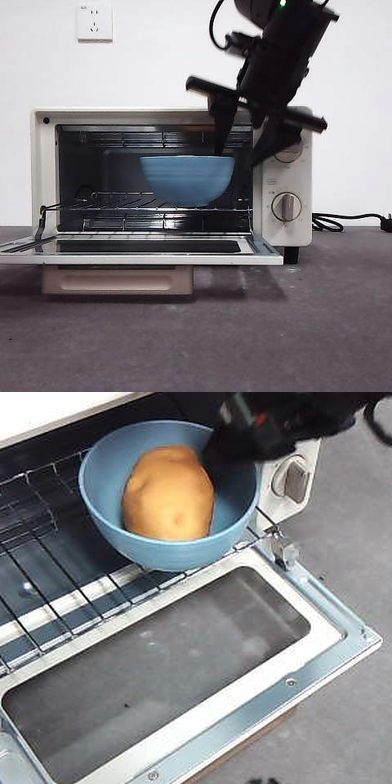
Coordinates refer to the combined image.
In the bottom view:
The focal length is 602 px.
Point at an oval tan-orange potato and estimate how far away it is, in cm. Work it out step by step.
Position in the image: (169, 492)
Endpoints: (124, 493), (214, 493)
Apparent size = 214 − 124 = 90 px
Actual size ≈ 6.2 cm
Depth = focal length × actual size / apparent size = 602 × 6.2 / 90 = 41.5 cm
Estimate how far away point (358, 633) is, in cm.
48.2
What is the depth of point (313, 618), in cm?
49.4
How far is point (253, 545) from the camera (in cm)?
55.1
